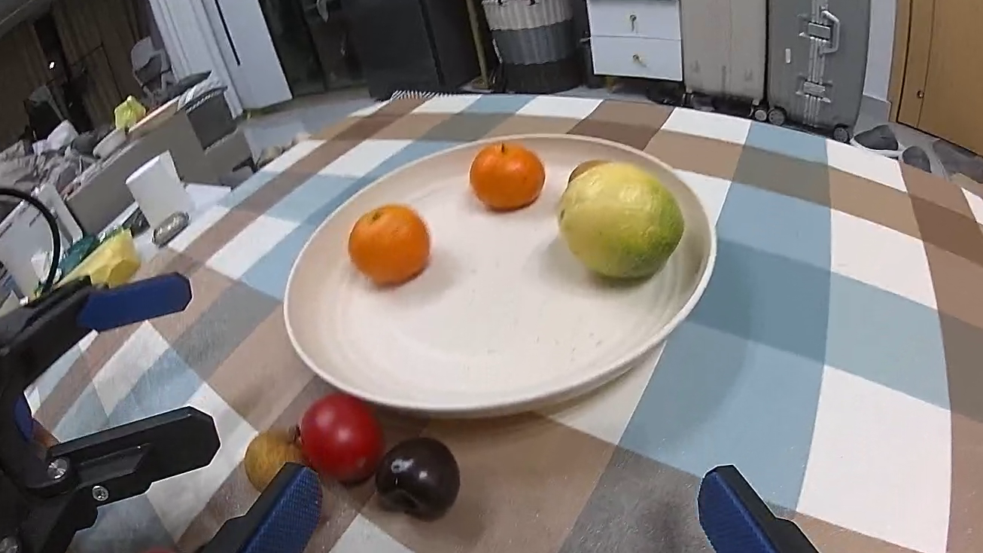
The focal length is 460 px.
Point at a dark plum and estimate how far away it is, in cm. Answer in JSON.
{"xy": [418, 476], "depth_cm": 14.7}
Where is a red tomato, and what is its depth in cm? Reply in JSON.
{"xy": [340, 438], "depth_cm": 15.5}
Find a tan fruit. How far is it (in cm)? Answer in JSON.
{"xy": [269, 457], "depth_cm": 15.4}
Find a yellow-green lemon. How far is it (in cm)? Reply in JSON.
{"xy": [621, 220], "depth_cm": 18.7}
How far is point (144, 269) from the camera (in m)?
0.366
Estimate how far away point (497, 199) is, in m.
0.267
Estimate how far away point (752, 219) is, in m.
0.244
